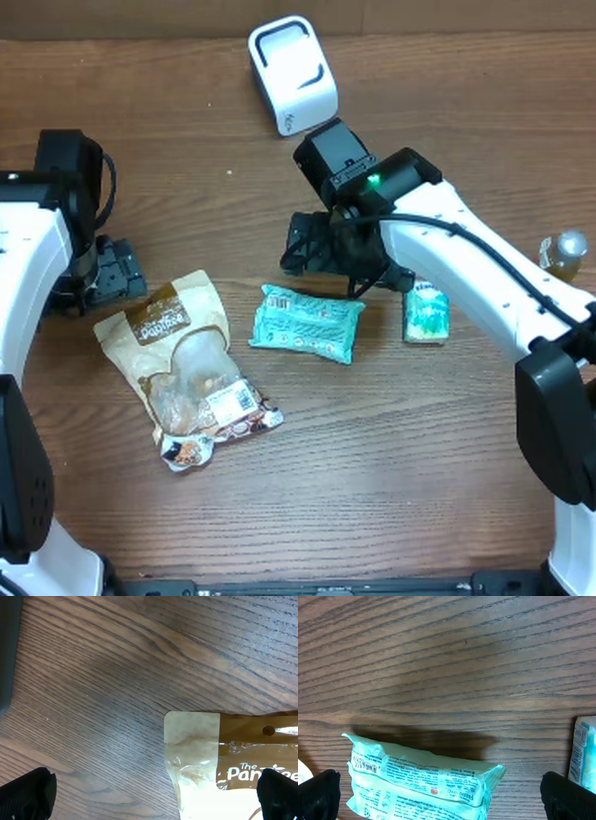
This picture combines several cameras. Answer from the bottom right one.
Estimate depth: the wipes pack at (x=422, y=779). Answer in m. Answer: The depth of the wipes pack at (x=422, y=779) is 0.147 m.
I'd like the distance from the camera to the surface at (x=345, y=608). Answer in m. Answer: The camera depth at the surface at (x=345, y=608) is 0.148 m.
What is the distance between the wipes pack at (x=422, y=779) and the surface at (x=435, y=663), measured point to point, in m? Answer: As the crow flies, the wipes pack at (x=422, y=779) to the surface at (x=435, y=663) is 0.086 m.
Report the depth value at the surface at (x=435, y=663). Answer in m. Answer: The surface at (x=435, y=663) is at a depth of 0.150 m.
